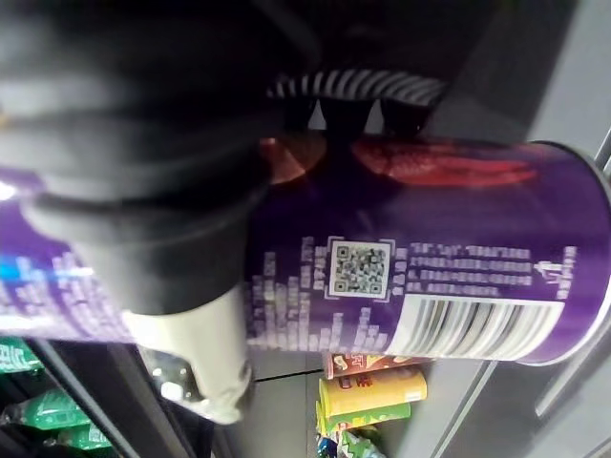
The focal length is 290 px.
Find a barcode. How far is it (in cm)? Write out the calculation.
Position in the image: (440, 326)
Edge pixels: (398, 324), (550, 331)
Span in the image = √((550 - 398)² + (331 - 324)²) = 152 px
Real span ≈ 4.3 cm
Distance from the camera = focal length · real span / span in the image = 290 · 4.3 / 152 = 8.2 cm
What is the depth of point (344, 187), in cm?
7.6
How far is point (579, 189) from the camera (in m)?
0.077
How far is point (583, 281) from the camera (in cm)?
7.5
